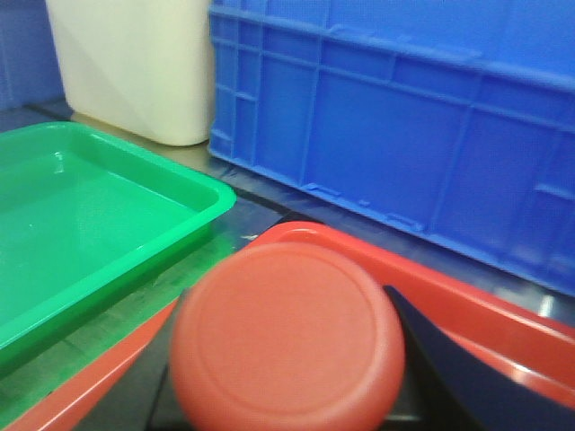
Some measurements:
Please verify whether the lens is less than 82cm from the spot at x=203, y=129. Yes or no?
yes

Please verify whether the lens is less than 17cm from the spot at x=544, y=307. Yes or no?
no

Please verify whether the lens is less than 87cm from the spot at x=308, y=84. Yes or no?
yes

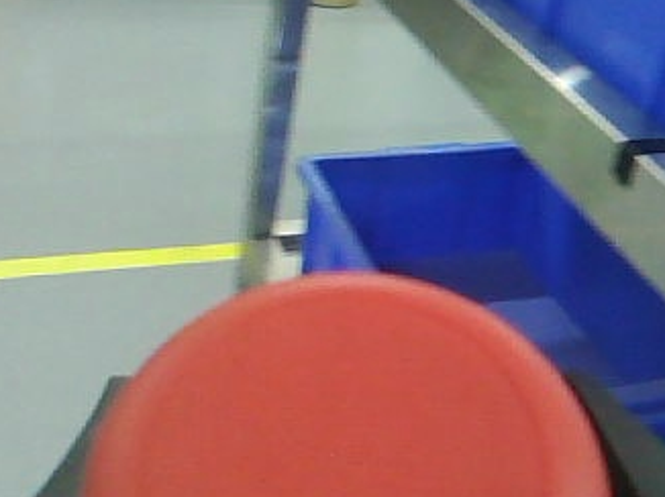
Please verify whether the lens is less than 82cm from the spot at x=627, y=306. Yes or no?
no

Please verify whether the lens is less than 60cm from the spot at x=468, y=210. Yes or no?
no

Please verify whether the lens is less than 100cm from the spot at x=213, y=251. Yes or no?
no

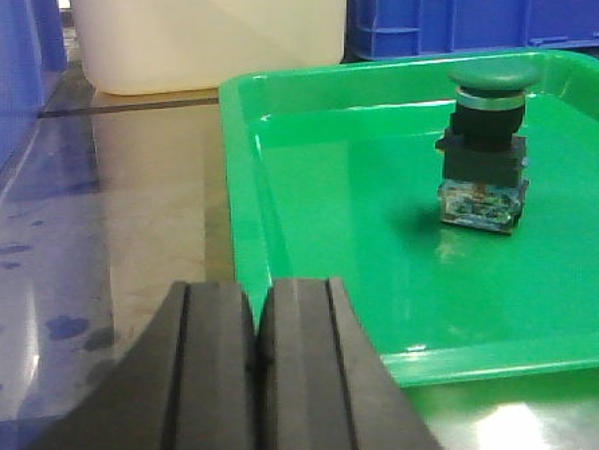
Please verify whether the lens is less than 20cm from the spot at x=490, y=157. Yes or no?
no

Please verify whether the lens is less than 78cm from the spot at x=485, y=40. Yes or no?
yes

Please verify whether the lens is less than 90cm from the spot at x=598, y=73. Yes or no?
yes

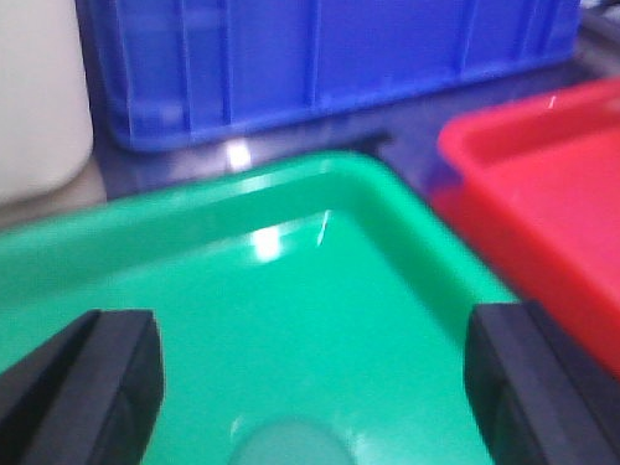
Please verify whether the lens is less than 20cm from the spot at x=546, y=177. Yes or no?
no

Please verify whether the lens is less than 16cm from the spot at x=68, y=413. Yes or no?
yes

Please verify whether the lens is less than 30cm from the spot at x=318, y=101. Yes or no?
no

